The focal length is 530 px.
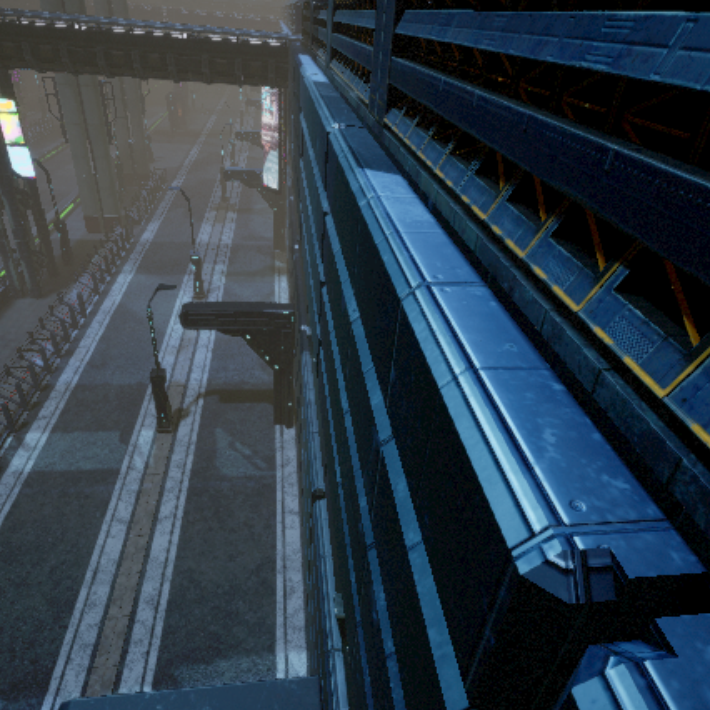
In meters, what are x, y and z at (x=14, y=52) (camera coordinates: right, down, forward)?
(-13.20, -11.70, 21.19)

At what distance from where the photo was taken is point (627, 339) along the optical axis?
1.62 meters

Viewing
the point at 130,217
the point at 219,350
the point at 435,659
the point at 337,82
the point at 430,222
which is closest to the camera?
the point at 435,659

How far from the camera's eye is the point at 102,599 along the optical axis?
44.8ft

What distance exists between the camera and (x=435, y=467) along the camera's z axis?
6.71 ft

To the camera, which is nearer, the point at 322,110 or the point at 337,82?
the point at 322,110

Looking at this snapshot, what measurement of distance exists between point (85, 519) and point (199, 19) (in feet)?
231

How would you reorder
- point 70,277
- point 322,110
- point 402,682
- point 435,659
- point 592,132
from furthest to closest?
point 70,277, point 322,110, point 402,682, point 435,659, point 592,132

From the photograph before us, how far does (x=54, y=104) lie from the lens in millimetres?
73524

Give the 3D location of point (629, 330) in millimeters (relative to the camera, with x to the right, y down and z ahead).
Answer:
(839, -73, 1626)

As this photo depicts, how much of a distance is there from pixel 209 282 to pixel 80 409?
12.0 m

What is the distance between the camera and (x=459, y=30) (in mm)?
3189

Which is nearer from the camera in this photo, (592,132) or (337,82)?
(592,132)

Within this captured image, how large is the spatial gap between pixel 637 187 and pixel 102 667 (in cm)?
1472

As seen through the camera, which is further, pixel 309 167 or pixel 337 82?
pixel 309 167

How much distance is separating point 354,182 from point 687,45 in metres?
3.11

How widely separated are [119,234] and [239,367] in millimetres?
16453

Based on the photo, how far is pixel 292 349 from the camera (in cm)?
1805

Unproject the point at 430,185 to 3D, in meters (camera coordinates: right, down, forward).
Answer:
(0.51, -1.13, 3.61)

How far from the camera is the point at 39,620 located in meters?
13.0

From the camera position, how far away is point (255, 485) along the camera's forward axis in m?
17.3

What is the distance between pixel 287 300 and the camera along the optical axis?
94.8ft

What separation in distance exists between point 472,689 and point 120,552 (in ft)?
51.2
